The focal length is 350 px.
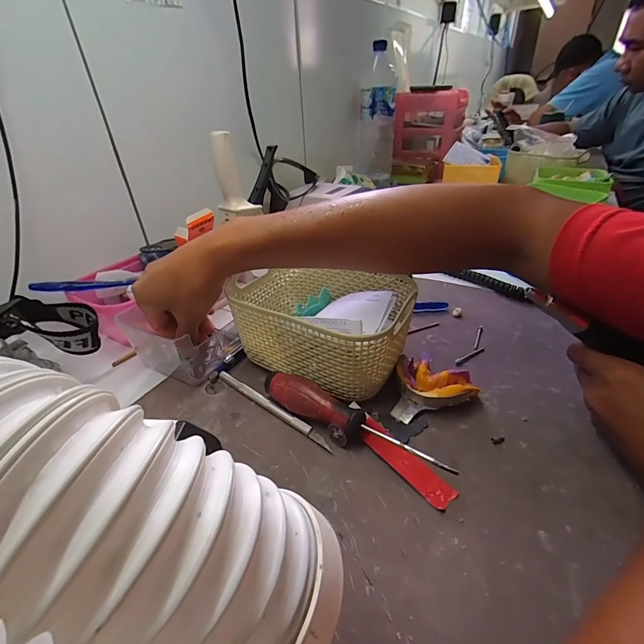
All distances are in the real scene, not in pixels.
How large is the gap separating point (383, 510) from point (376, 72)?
91.3 centimetres

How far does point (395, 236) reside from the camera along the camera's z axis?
0.27 m

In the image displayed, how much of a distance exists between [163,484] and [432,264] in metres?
0.26

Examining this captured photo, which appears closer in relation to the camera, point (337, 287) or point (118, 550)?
point (118, 550)

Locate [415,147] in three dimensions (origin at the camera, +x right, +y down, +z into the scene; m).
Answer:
(0.273, -0.511, 1.013)

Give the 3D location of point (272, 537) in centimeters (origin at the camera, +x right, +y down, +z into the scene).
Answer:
(-1.5, 6.5, 10.5)

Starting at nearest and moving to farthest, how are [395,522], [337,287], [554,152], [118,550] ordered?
[118,550]
[395,522]
[337,287]
[554,152]

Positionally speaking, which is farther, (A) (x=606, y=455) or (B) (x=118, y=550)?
(A) (x=606, y=455)

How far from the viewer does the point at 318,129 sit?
2.691 feet

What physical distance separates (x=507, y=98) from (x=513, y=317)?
2376mm

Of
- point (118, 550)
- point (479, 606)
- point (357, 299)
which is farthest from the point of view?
point (357, 299)

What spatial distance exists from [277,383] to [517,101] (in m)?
2.81

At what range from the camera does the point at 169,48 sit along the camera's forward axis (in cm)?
45.3

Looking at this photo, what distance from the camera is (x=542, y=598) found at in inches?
7.37

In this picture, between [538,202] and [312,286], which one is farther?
[312,286]

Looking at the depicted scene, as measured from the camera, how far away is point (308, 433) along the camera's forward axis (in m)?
0.28

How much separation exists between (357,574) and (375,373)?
0.443 feet

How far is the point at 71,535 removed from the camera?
7.6 cm

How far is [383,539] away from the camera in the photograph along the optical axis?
21.6 centimetres

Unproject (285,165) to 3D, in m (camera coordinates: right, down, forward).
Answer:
(-0.064, -0.277, 0.613)

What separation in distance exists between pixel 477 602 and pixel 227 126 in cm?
64.5

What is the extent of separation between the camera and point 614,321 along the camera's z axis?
0.789 feet

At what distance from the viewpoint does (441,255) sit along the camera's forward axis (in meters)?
0.28
